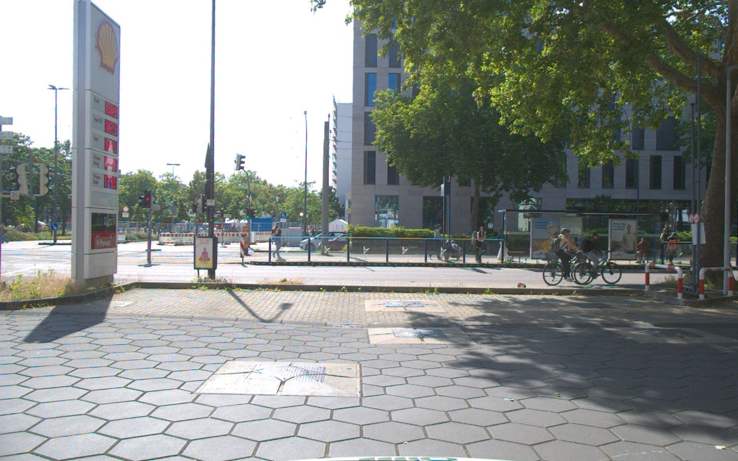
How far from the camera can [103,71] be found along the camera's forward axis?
14083mm

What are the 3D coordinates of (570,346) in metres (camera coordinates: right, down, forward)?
(2.75, 1.60, 8.72)

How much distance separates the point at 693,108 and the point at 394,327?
8622mm

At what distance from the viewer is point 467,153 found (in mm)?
49023

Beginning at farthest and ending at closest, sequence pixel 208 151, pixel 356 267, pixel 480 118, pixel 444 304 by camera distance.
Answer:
1. pixel 480 118
2. pixel 356 267
3. pixel 208 151
4. pixel 444 304

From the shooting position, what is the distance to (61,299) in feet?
37.1

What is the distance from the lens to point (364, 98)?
214ft

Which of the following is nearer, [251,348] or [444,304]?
[251,348]

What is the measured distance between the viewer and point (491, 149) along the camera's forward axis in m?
52.6

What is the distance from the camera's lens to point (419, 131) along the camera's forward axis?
48.0 metres

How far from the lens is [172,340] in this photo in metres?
8.50

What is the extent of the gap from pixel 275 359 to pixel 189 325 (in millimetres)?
2697

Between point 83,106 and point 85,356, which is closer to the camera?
point 85,356

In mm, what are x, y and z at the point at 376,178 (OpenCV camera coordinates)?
(174, -4847, 65128)

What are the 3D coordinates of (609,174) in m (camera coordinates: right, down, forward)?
(24.68, -5.20, 65.26)

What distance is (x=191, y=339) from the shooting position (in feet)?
28.0

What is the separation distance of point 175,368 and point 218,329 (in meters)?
2.66

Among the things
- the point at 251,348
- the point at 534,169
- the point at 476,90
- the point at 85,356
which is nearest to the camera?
the point at 85,356

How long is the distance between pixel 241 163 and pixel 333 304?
3422cm

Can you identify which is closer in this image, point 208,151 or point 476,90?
point 208,151

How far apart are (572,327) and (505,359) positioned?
3.30 meters

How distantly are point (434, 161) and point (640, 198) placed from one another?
87.7ft

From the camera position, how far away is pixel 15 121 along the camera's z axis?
16557mm
